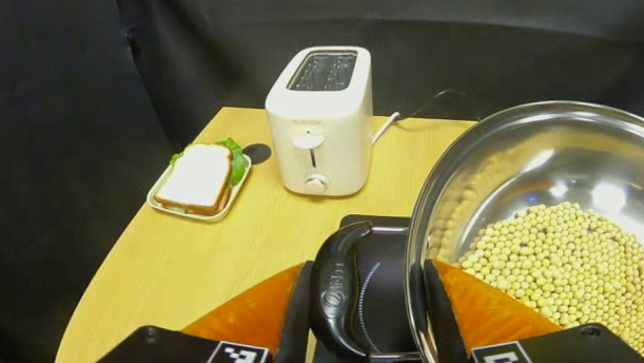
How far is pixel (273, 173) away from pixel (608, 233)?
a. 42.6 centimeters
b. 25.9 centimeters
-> a
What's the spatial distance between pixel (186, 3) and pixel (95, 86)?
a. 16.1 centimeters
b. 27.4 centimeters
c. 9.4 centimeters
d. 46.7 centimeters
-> b
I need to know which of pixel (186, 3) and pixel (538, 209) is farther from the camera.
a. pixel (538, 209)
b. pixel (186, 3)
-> b
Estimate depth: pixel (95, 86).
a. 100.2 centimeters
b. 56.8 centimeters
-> b
